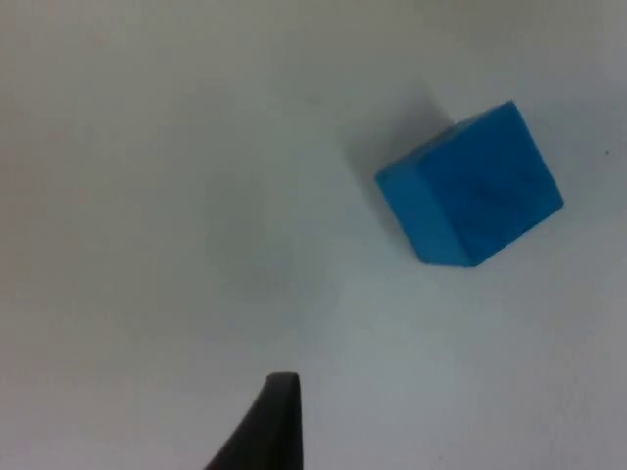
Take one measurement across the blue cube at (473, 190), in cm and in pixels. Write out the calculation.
Physical size ≈ 6.6 cm
Endpoints: (403, 230), (539, 154)
Apparent size = √((539 − 403)² + (230 − 154)²) = 156 px
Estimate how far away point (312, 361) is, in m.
0.26
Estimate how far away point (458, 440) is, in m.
0.28
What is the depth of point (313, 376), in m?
0.26
